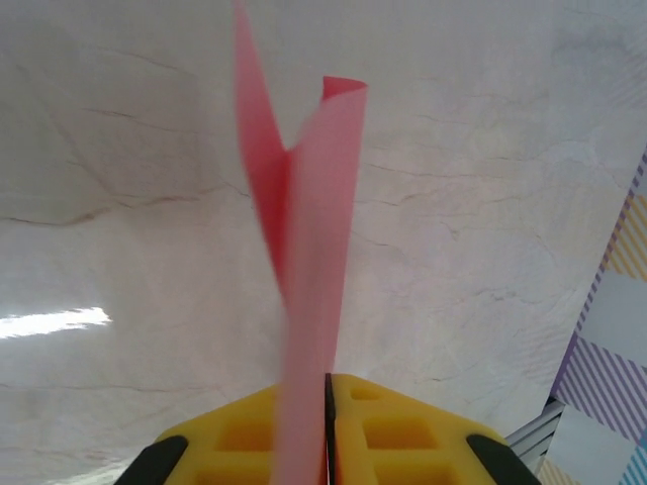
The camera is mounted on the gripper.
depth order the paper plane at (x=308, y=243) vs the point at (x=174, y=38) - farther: the paper plane at (x=308, y=243)
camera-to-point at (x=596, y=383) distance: 449 millimetres
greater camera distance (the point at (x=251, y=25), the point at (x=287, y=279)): the point at (x=287, y=279)
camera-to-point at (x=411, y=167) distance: 191 millimetres
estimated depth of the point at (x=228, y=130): 133 millimetres
